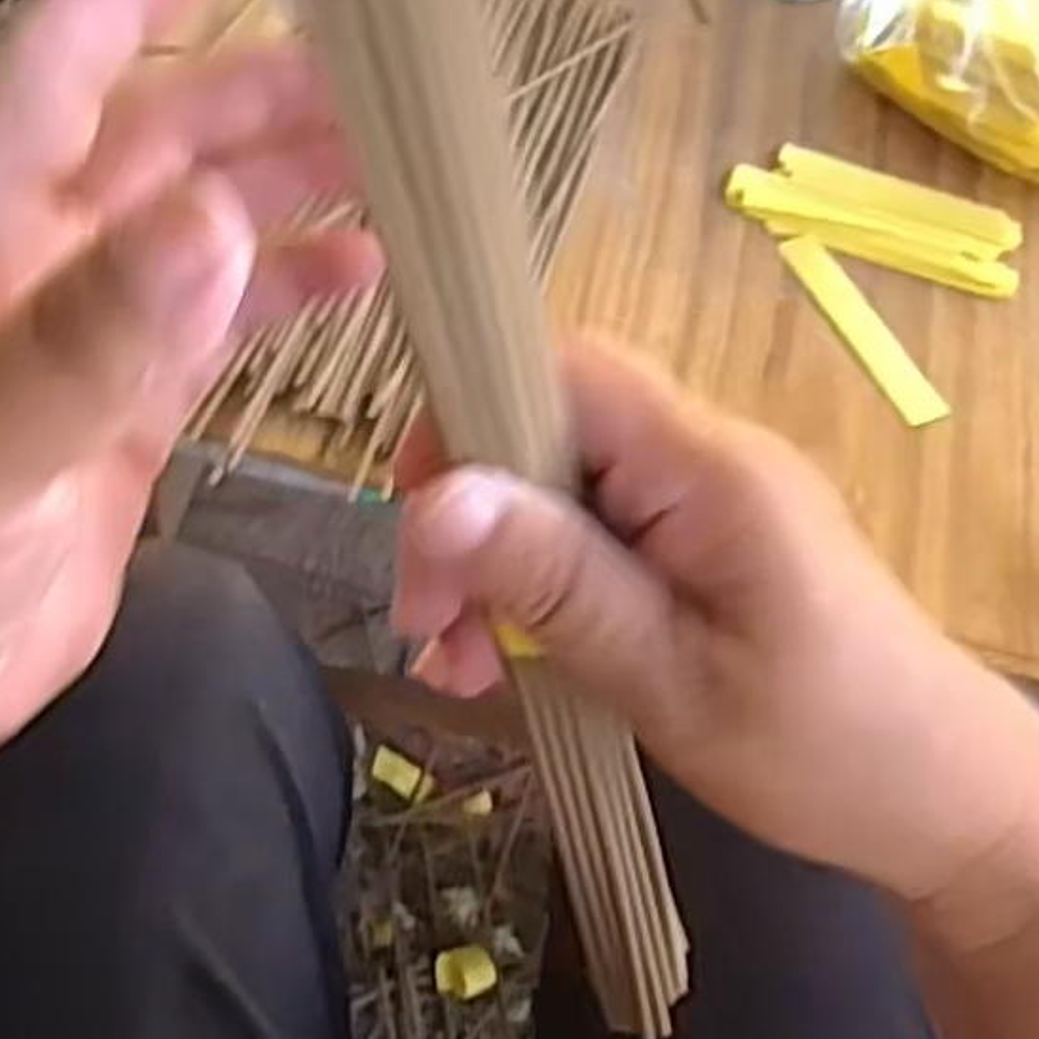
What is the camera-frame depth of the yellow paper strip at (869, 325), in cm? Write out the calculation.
Opposite edges: (790, 237), (933, 424)
Actual size across the line of sight ≈ 10.8 cm
Size in pixels = √((933 − 790)² + (424 − 237)²) = 235 px
Focal length ≈ 1300 px
Distance = focal length × actual size / size in pixels = 1300 × 10.8 / 235 = 59.7 cm
